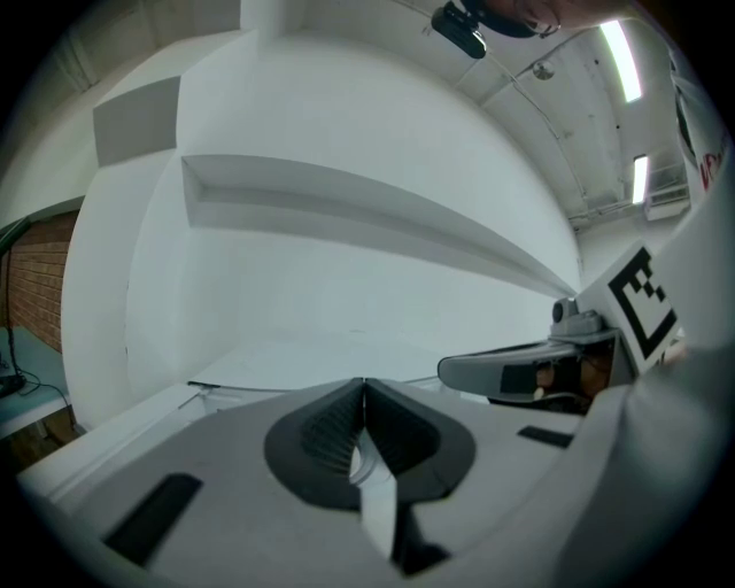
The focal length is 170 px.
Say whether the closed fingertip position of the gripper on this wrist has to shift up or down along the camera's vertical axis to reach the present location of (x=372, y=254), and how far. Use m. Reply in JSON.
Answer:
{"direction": "up", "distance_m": 0.196}

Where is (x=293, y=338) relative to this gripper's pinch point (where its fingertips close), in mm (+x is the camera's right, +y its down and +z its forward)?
(-227, 77, 376)

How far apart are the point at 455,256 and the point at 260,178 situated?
2.714 feet

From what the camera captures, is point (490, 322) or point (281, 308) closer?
point (281, 308)

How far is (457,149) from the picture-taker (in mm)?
635

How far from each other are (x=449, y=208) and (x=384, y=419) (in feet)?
2.157

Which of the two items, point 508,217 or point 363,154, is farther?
point 508,217

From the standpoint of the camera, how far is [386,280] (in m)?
0.609

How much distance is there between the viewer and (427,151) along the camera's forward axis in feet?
1.797

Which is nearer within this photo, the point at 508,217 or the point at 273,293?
the point at 273,293

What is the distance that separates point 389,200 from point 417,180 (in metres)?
0.114

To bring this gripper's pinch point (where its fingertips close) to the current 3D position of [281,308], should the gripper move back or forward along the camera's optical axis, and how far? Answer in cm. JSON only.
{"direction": "forward", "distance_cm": 37.2}

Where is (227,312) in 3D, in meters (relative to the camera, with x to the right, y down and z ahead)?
(-0.402, 0.053, 0.423)

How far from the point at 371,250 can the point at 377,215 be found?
0.491 ft

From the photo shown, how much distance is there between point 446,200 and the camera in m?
0.540

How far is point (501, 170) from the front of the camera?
80.8 centimetres

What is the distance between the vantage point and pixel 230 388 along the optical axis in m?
0.146

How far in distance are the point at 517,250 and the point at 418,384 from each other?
3.347 feet

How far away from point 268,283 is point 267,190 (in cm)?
32.1

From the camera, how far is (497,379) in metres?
0.085

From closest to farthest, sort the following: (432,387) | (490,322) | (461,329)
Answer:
(432,387) < (461,329) < (490,322)

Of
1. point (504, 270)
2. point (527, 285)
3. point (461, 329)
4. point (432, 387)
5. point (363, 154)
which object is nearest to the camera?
point (432, 387)

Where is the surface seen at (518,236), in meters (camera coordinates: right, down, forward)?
(0.838, -0.325, 0.749)

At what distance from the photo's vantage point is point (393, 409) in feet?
0.254

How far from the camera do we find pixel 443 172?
0.560 metres

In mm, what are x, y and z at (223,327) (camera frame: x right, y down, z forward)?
(-415, 97, 414)

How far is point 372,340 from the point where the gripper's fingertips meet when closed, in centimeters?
47.2
